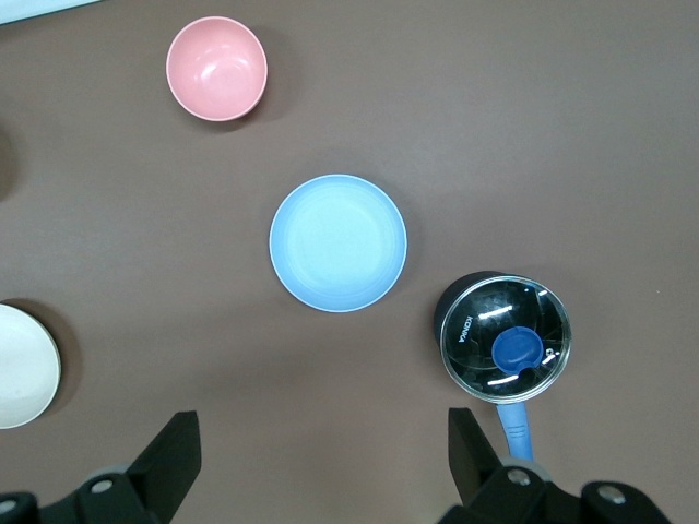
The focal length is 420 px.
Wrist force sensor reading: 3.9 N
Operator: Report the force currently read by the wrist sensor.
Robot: 3.9 N
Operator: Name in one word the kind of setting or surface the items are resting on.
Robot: Tabletop
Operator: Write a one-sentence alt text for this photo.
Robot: A pink bowl, a blue plate, a lidded pan and a partly visible white dish sit on a plain surface above dark gripper fingers.
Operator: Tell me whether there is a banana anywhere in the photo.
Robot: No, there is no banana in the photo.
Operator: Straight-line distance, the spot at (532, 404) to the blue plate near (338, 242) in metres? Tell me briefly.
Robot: Close to 0.392 meters.
